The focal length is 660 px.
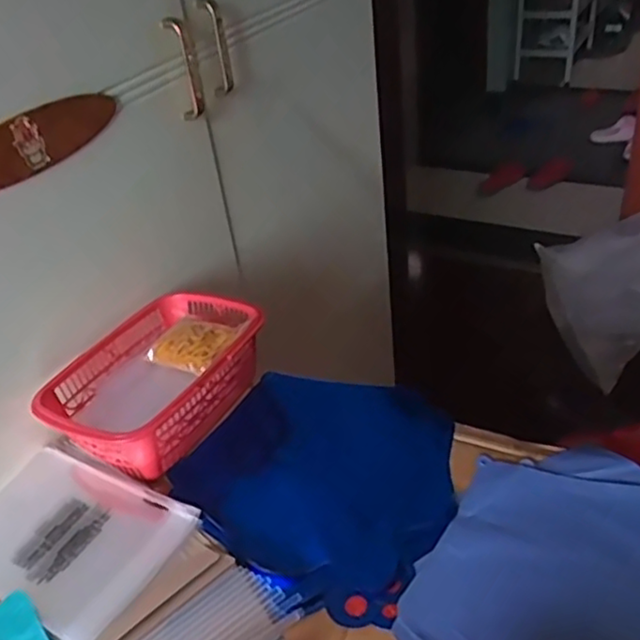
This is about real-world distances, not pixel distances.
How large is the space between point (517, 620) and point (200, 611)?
230 millimetres

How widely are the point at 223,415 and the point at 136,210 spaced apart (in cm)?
27.5

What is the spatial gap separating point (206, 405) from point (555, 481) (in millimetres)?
320

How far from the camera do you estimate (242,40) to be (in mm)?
790

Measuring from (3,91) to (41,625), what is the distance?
483 mm

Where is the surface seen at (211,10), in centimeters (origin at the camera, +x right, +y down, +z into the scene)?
(-12.0, -34.1, 72.6)

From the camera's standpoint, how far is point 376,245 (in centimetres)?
148.4

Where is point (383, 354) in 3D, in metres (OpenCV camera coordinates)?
(0.156, 0.084, 1.623)

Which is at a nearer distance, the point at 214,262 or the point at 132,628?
the point at 132,628

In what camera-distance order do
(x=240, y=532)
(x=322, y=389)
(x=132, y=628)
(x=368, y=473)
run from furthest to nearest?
(x=322, y=389)
(x=368, y=473)
(x=240, y=532)
(x=132, y=628)

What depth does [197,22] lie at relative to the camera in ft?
2.392

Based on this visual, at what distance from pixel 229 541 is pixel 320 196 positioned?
0.983 meters

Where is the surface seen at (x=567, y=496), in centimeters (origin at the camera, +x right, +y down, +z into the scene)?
(20.5, 14.6, 54.5)

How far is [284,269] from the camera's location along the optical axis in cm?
149.4

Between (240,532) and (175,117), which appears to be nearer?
(240,532)

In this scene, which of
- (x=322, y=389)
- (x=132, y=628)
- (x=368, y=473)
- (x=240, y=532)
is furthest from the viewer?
(x=322, y=389)

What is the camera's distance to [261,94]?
1310 millimetres

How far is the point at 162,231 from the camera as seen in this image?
801 millimetres

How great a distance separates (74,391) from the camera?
2.136 ft

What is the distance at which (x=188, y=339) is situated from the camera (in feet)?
2.150

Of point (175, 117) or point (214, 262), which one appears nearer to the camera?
point (175, 117)

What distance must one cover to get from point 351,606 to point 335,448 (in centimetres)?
17.3

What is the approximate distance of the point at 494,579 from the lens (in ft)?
1.614
